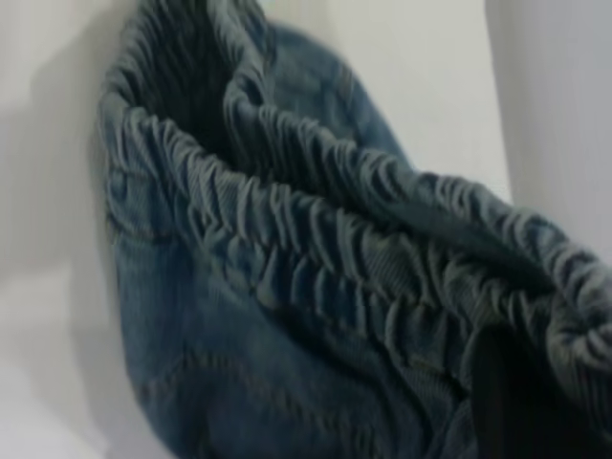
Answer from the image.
Operator: Camera-to-spot at (585, 434) range?
1) 0.01 m
2) 0.09 m
3) 0.05 m
4) 0.03 m
Robot: 2
Operator: What depth would a depth sensor at the camera report for the spot at (8, 87)?
1) 0.49 m
2) 0.27 m
Robot: 2
Operator: In terms of distance from the camera, does the spot at (1, 383) exceed the spot at (557, 401)?
1) No
2) Yes
Robot: 2
Operator: How far away does the spot at (557, 414) sit from the point where this was shot?
1) 0.09 m
2) 0.02 m
3) 0.05 m
Robot: 1
Operator: Between the spot at (557, 401) and the spot at (585, 434), how far is it? Round it.
Robot: 0.01 m
Operator: Estimate the distance between the camera and the spot at (535, 424).
1) 0.33 m
2) 0.17 m
3) 0.09 m
Robot: 3
Operator: Estimate, in the real 3D scene, the distance from the spot at (1, 383) to the spot at (8, 87).
1) 0.08 m
2) 0.05 m
3) 0.23 m
4) 0.14 m
Robot: 4
